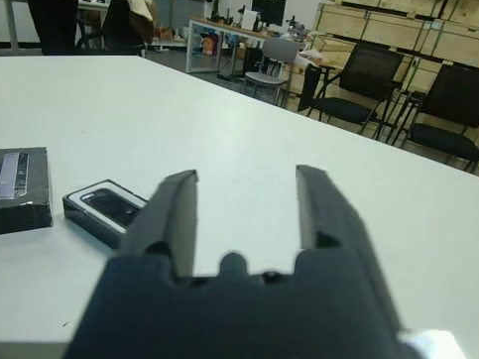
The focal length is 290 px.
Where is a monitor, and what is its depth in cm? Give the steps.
Pixel: (270, 6)
Opposite edges: (252, 7), (284, 12)
Span in pixels = sqrt((284 - 252)**2 + (12 - 7)**2) = 32 px
True span ~ 44.7 cm
Depth = focal length * true span / span in pixels = 290 * 44.7 / 32 = 405.1 cm
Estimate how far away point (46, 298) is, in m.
0.200
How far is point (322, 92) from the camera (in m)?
2.733
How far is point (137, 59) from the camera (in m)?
0.903
